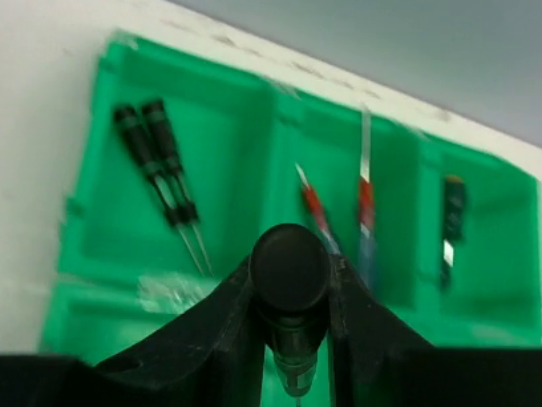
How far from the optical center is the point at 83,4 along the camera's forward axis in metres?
0.395

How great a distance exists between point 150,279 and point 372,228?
0.607 feet

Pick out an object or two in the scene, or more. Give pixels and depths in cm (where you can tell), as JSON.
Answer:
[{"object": "green tray", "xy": [101, 321]}, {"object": "small black precision screwdriver", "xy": [290, 266], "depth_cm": 10.5}]

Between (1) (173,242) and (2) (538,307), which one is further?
(2) (538,307)

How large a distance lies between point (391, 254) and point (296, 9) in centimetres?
20.9

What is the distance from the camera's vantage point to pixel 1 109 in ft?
1.170

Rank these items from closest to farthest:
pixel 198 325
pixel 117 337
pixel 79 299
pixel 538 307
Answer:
1. pixel 198 325
2. pixel 79 299
3. pixel 117 337
4. pixel 538 307

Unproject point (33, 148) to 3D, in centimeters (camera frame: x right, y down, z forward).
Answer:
(-15.7, -3.7, 35.8)

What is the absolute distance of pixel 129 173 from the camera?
37.3 centimetres

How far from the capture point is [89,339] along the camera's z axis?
1.102 feet

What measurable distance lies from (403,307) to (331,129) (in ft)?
0.506

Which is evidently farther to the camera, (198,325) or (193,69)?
(193,69)

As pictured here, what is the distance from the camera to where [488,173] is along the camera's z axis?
0.462 metres

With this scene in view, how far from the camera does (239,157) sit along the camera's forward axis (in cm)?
40.0

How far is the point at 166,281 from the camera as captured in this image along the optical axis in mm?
292

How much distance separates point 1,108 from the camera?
0.357 metres

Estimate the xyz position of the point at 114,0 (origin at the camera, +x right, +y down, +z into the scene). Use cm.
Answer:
(-11.8, -15.4, 40.5)

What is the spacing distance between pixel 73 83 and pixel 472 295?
369 millimetres
